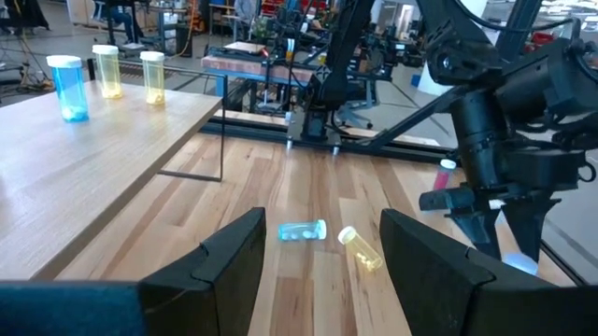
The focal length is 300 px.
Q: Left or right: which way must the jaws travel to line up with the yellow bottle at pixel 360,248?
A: Right
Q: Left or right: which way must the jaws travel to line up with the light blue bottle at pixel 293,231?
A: Left
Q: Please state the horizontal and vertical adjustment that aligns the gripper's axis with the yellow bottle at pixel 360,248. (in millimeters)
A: 70 mm to the right, 187 mm down
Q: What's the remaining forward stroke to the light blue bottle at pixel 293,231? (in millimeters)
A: 263 mm
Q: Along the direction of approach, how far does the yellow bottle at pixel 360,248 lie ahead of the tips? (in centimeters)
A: 25.7 cm
